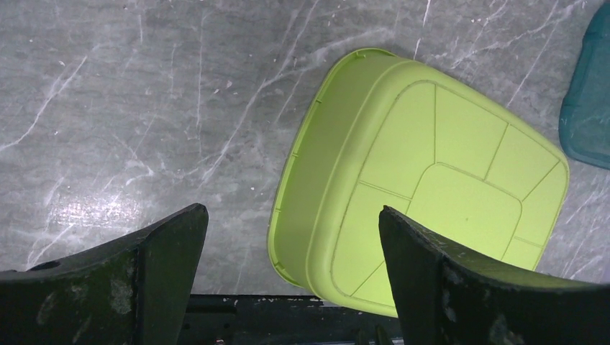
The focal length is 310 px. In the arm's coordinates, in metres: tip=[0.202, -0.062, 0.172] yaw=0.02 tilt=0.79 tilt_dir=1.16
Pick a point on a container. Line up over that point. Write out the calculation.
Container: at (431, 187)
Spot straight below the gripper: (231, 162)
Offset right in the image ≈ 0.173 m
Offset up in the image ≈ -0.020 m
Image right, in the arm's axes = (cos(yaw), sin(yaw)) = (cos(0.02), sin(0.02)) = (1.000, 0.020)
Image up, in the arm's axes = (-sin(yaw), cos(yaw)) = (-0.020, 1.000)
Move = offset right * image right + offset up * image up = 0.173 * (1.000, 0.020) + (-0.020) * (-0.020, 1.000) = (0.173, -0.017) m
Target = tip + move = (0.202, -0.062) + (0.173, -0.017) = (0.375, -0.079) m
Length of the move = sqrt(0.173^2 + (-0.017)^2) = 0.174 m
Lined up before moving (within 0.02 m)? 0.174 >= 0.02, so no
